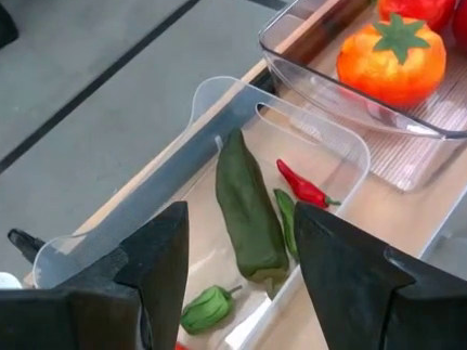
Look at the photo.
- If you covered the left half of this photo with your hand, would most of the orange toy pepper at column 392, row 57 still be visible?
= yes
- To turn away from the orange toy pepper at column 392, row 57, should the wrist camera pan left or right?
= left
